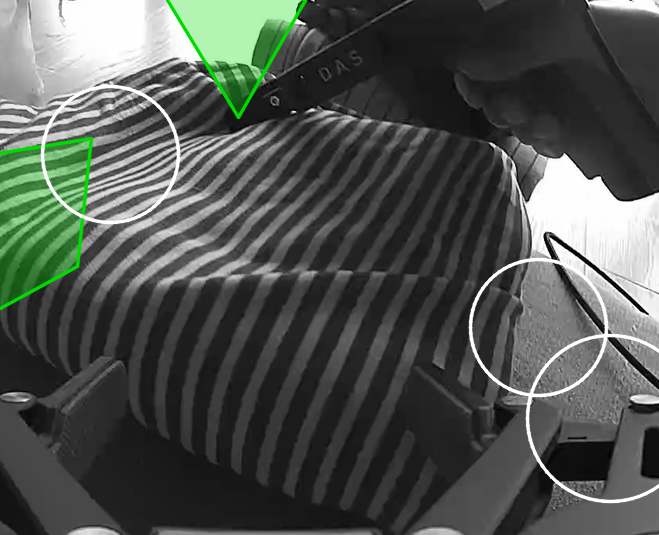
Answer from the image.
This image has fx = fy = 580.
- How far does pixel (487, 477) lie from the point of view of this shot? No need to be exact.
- 8 cm
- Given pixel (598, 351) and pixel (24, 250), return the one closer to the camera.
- pixel (24, 250)
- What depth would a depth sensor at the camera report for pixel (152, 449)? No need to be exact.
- 22 cm
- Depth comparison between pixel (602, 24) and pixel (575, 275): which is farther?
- pixel (575, 275)
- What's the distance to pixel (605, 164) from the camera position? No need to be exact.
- 24 cm
